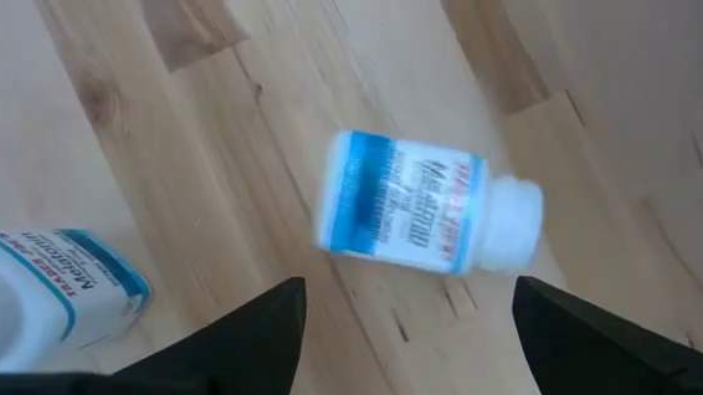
Which side border of the image, right or left, has more space between it and the white bottle at (60, 291)? right
Hooking the white bottle at (60, 291) and towing it rightward across the picture would take it which way, toward the centre or away from the centre? toward the centre
